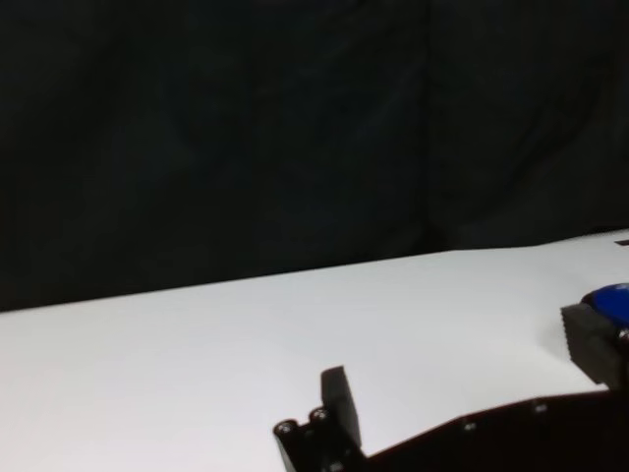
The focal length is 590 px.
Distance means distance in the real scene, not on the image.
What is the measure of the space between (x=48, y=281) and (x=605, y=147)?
1.757 feet

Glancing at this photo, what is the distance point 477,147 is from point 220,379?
337 mm

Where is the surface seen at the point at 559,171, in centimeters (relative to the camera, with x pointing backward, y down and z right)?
(-58.2, -7.4, 23.3)

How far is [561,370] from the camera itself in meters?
0.364

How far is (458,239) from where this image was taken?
0.604m

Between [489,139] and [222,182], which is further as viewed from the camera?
[489,139]

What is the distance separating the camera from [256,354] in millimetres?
415

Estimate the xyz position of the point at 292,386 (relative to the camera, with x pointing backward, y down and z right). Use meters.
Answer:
(-0.366, 0.087, -0.018)

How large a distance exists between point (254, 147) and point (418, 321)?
0.207 metres

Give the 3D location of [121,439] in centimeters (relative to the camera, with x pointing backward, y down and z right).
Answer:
(-32.8, 10.6, -11.0)

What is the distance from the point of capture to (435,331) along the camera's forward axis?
0.429 meters

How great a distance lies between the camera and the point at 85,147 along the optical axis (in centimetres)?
49.0

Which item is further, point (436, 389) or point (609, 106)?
point (609, 106)

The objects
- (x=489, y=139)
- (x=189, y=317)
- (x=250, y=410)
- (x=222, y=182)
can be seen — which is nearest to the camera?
(x=250, y=410)

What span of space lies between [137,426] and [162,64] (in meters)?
0.286

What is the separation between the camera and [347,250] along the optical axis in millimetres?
586

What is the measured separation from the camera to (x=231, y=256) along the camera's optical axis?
555mm

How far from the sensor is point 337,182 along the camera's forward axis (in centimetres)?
55.4

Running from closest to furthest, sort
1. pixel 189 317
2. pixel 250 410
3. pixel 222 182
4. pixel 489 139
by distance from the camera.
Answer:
pixel 250 410
pixel 189 317
pixel 222 182
pixel 489 139

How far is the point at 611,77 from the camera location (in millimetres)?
559

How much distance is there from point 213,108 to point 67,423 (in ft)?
0.892

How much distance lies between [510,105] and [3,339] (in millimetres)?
481
